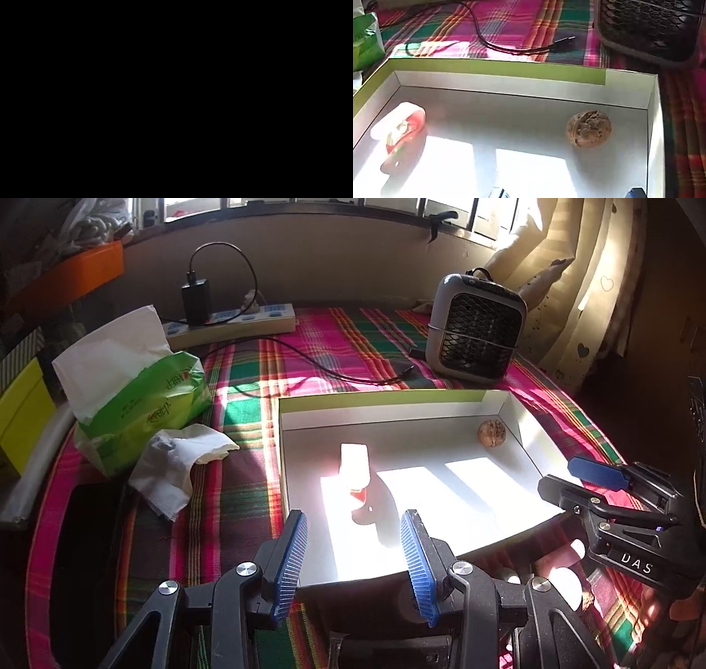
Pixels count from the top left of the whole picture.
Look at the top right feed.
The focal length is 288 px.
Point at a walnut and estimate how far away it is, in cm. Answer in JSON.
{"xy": [589, 128], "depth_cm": 18.3}
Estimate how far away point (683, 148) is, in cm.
19.6
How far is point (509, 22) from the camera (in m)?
0.334
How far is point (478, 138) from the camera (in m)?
0.207
